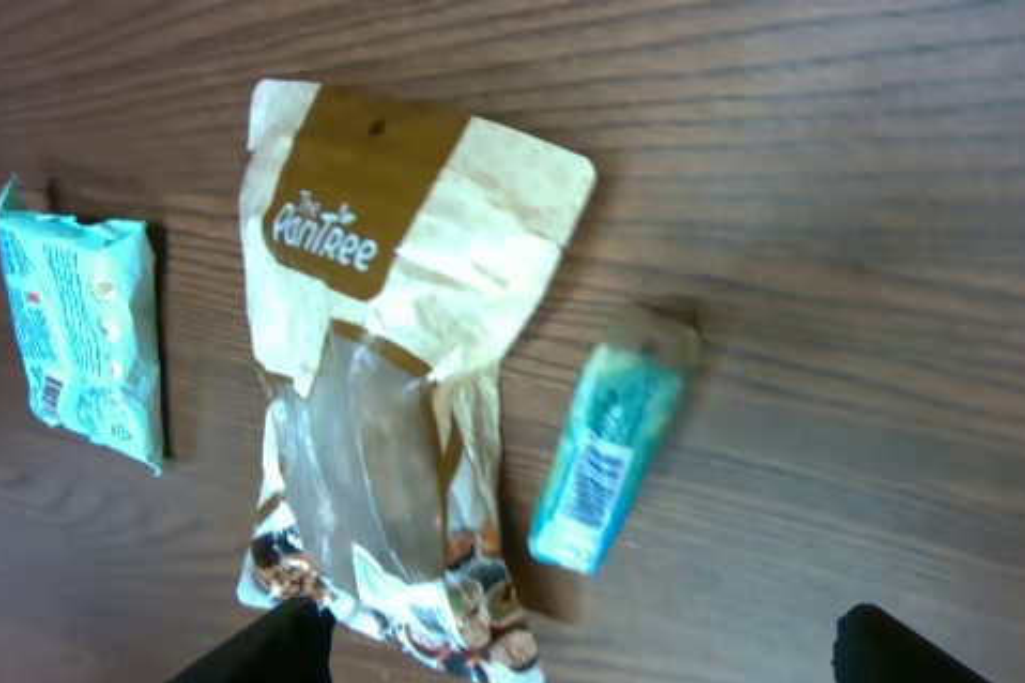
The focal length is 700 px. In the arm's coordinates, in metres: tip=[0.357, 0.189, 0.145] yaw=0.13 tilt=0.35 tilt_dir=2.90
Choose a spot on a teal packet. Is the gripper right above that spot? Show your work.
Teal packet: pixel (630, 392)
Going straight down, the gripper lands at: (749, 356)
Offset right in the picture ≈ -0.026 m
Offset up in the picture ≈ 0.000 m
Picture right, in the arm's axes = (cos(yaw), sin(yaw)) = (cos(0.13), sin(0.13)) = (0.992, 0.130)
Picture up, in the arm's axes = (-sin(yaw), cos(yaw)) = (-0.130, 0.992)
Move = offset right * picture right + offset up * picture up = -0.026 * (0.992, 0.130) + 0.000 * (-0.130, 0.992) = (-0.026, -0.003) m
Goal = tip + move = (0.357, 0.189) + (-0.026, -0.003) = (0.331, 0.186) m
Distance to move = sqrt((-0.026)^2 + (-0.003)^2) = 0.026 m
Lined up (within 0.02 m)? 0.026 >= 0.02, so no
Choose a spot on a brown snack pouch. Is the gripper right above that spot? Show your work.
Brown snack pouch: pixel (416, 206)
Going straight down, the gripper lands at: (749, 356)
Offset right in the picture ≈ -0.096 m
Offset up in the picture ≈ 0.050 m
Picture right, in the arm's axes = (cos(yaw), sin(yaw)) = (cos(0.13), sin(0.13)) = (0.992, 0.130)
Picture up, in the arm's axes = (-sin(yaw), cos(yaw)) = (-0.130, 0.992)
Move = offset right * picture right + offset up * picture up = -0.096 * (0.992, 0.130) + 0.050 * (-0.130, 0.992) = (-0.102, 0.037) m
Goal = tip + move = (0.357, 0.189) + (-0.102, 0.037) = (0.255, 0.226) m
Distance to move = sqrt((-0.102)^2 + 0.037^2) = 0.109 m
Lined up (within 0.02 m)? 0.109 >= 0.02, so no
